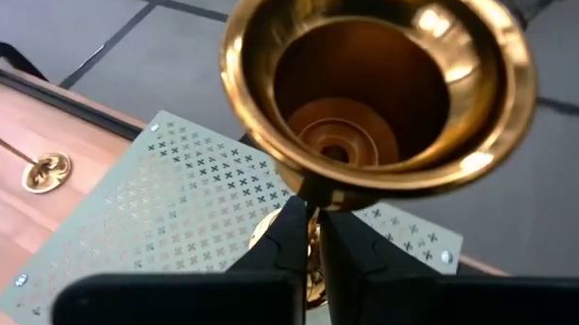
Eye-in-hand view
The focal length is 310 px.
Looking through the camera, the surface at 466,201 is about 127.5 cm away.
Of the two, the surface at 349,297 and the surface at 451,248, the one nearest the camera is the surface at 349,297.
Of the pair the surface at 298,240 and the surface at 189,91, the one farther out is the surface at 189,91.
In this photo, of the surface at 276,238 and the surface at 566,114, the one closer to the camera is the surface at 276,238.
